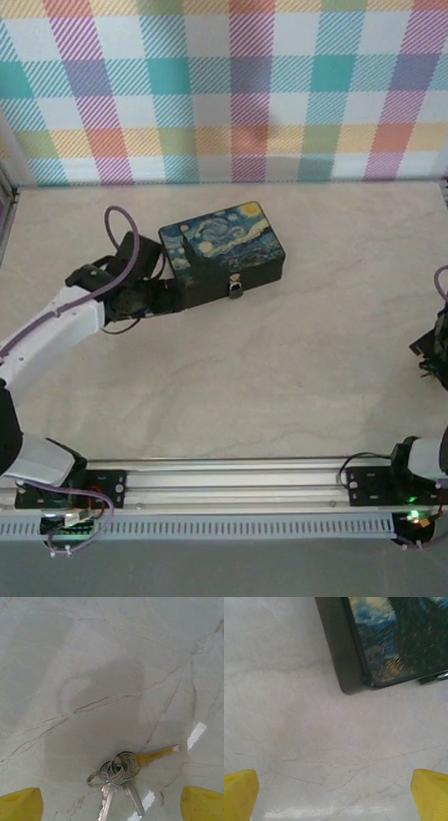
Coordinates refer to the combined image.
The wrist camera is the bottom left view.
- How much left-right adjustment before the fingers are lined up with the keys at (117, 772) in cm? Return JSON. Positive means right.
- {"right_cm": 0.4}
